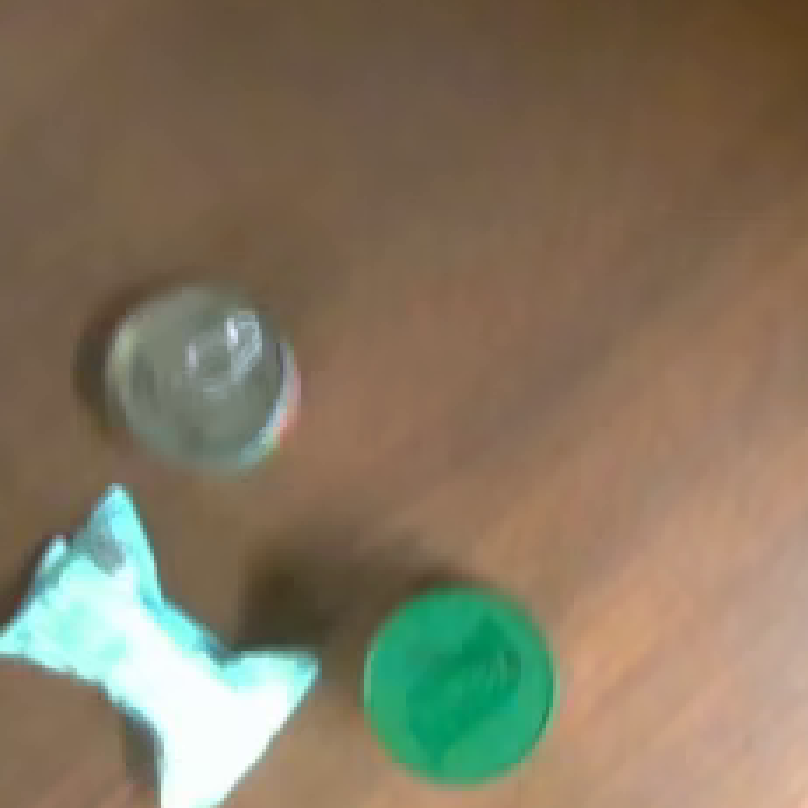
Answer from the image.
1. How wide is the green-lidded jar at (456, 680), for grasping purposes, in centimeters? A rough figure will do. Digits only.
6
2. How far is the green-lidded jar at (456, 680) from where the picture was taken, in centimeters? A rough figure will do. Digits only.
39
